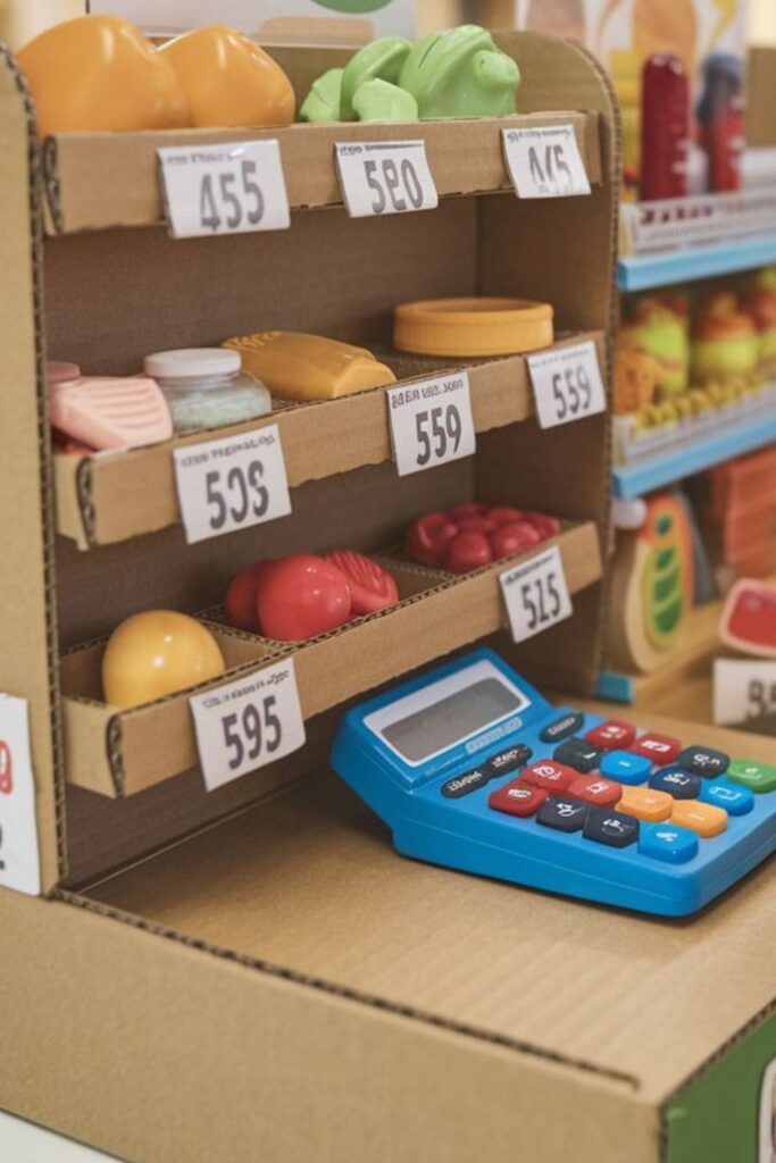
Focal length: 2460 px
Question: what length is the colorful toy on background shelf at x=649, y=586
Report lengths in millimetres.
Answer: About 120mm, I think.

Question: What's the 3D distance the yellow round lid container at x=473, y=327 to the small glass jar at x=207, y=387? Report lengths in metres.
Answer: About 0.22m.

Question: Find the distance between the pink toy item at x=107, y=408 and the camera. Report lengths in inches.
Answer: Depth: 43in.

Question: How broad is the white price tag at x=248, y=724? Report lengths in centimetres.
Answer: Looks like 4cm.

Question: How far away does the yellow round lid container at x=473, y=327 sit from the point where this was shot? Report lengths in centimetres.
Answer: 132cm or so.

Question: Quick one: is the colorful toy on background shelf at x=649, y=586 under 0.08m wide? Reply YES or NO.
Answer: YES

